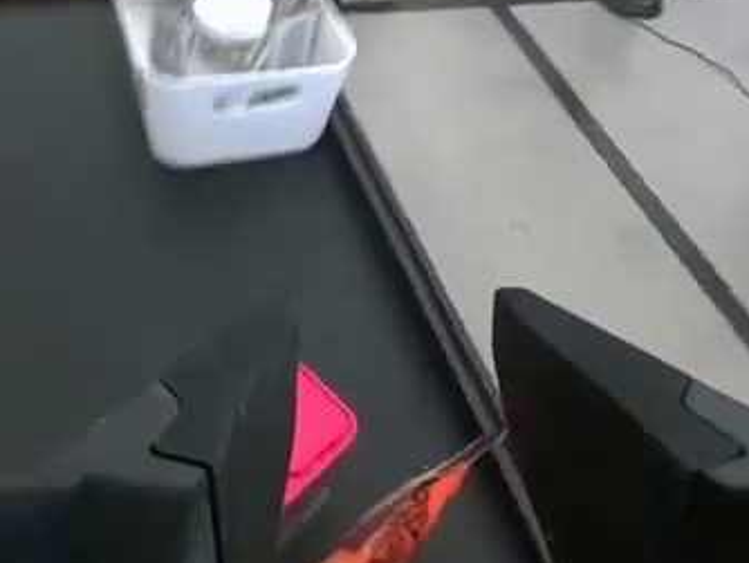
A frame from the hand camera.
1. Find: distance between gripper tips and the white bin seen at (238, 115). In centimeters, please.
The white bin seen at (238, 115) sits 37 centimeters from the gripper's fingertips.
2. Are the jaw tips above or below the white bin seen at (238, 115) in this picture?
In the picture, the jaw tips are below the white bin seen at (238, 115).
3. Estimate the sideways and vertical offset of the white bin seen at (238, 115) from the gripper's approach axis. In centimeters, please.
The alignment correction needed for the white bin seen at (238, 115) in the end effector's frame is 7 centimeters left and 6 centimeters down.
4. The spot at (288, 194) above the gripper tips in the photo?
Yes.
